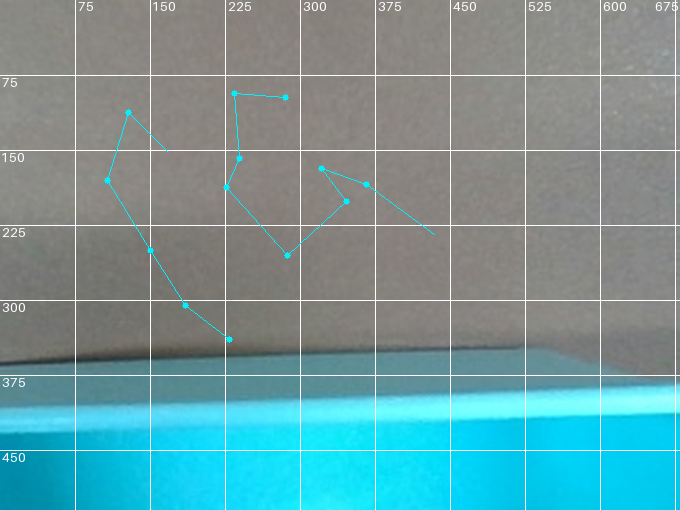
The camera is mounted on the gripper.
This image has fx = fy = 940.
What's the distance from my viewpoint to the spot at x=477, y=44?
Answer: 18.2 cm.
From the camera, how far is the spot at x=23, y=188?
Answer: About 18.4 cm.
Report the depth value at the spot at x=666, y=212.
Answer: 18.4 cm or so.
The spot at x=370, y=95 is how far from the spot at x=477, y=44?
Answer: It comes to 2.1 cm.
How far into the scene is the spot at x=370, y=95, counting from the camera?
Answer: I'd say 18.3 cm.
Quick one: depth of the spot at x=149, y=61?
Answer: Approximately 18.3 cm.
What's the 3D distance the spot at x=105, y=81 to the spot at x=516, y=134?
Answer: Around 7.8 cm, point to point.
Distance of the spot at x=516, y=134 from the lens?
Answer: Somewhere near 18.3 cm.
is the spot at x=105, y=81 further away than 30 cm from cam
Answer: no
